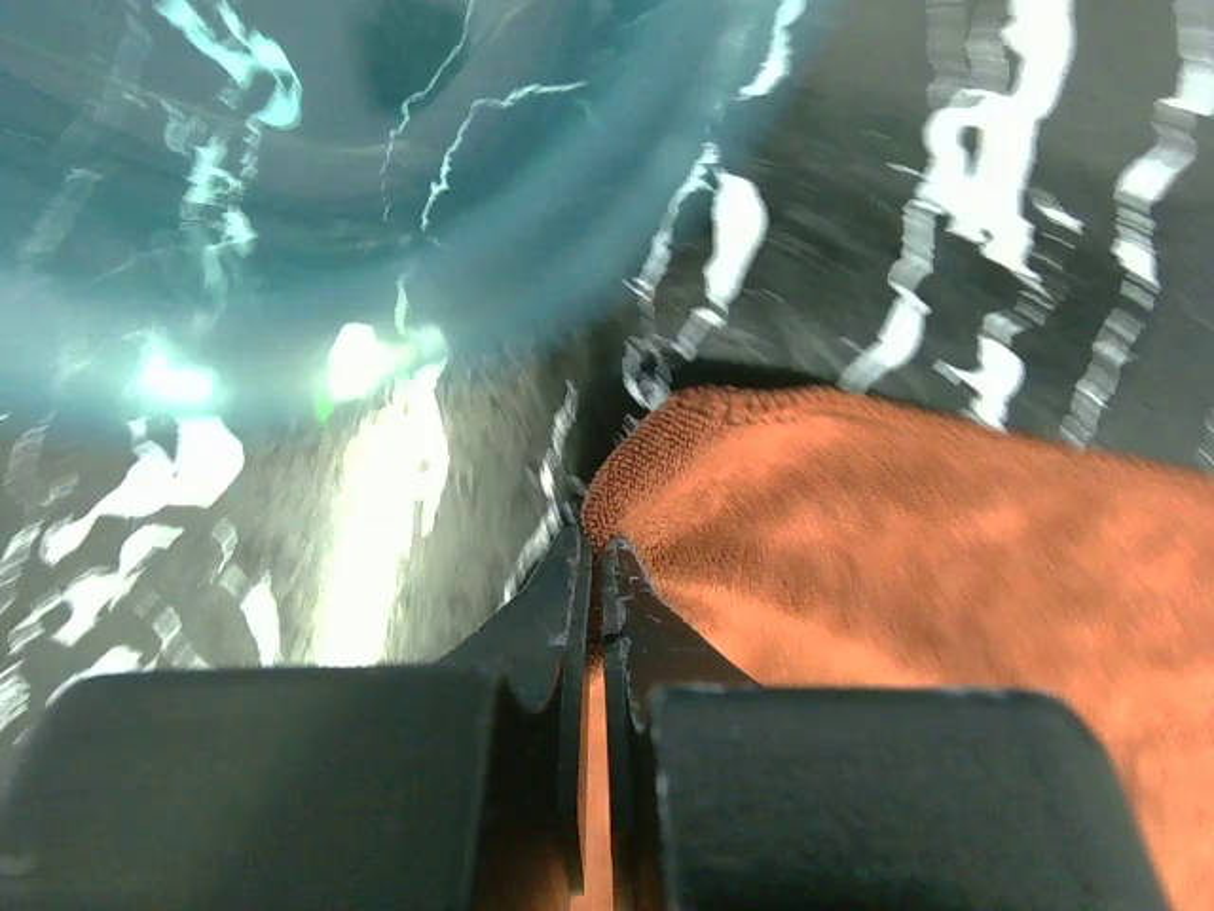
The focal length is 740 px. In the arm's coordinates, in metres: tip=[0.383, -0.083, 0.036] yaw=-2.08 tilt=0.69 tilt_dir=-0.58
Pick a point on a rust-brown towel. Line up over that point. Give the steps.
Rust-brown towel: pixel (845, 539)
Where the gripper would land: (600, 557)
Error right in the image ≈ 0.056 m
Error up in the image ≈ -0.001 m
Image right, in the arm's axes = (cos(yaw), sin(yaw)) = (cos(-2.08), sin(-2.08)) = (-0.487, -0.873)
Image up, in the arm's axes = (-sin(yaw), cos(yaw)) = (0.873, -0.487)
Move = error right * image right + error up * image up = 0.056 * (-0.487, -0.873) + (-0.001) * (0.873, -0.487) = (-0.028, -0.048) m
New position = tip + move = (0.383, -0.083) + (-0.028, -0.048) = (0.355, -0.131) m
Length of the move = sqrt((-0.028)^2 + (-0.048)^2) = 0.056 m
Lined up to begin with (within 0.02 m)? 0.056 >= 0.02, so no
